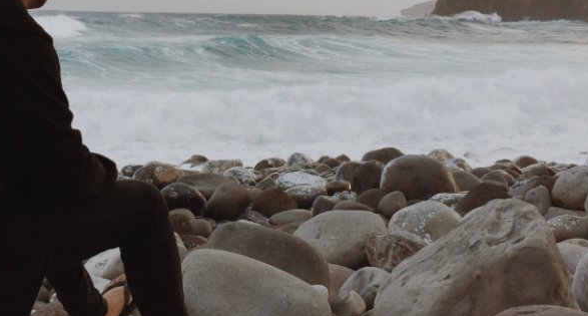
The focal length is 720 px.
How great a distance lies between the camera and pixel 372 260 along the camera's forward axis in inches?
168

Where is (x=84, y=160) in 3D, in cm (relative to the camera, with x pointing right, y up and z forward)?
(-54, -1, 183)

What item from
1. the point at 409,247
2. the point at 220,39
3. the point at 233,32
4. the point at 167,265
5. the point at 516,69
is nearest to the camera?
the point at 167,265

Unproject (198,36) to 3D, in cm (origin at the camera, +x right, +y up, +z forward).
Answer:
(-326, 415, 2431)

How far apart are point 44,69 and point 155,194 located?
511 millimetres

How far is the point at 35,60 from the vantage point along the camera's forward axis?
67.9 inches

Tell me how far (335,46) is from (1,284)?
22.3 m

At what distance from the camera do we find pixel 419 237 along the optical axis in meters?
4.59

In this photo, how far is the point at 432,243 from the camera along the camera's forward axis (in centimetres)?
334

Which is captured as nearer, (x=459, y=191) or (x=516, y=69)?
(x=459, y=191)

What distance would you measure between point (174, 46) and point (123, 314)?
18615 millimetres

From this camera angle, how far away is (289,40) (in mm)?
24302

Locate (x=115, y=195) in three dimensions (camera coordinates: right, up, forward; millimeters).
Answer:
(-495, -103, 1974)

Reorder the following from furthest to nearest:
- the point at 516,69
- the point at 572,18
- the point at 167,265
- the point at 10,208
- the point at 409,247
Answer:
the point at 572,18, the point at 516,69, the point at 409,247, the point at 167,265, the point at 10,208

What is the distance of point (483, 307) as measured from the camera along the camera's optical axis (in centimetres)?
284

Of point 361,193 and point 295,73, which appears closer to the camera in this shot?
point 361,193

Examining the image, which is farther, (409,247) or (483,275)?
(409,247)

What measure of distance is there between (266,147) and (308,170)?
84.3 inches

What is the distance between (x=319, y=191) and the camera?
668cm

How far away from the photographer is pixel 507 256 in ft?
9.43

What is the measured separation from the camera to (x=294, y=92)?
42.6 feet

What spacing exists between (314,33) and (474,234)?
88.3 ft

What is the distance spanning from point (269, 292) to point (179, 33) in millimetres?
23952
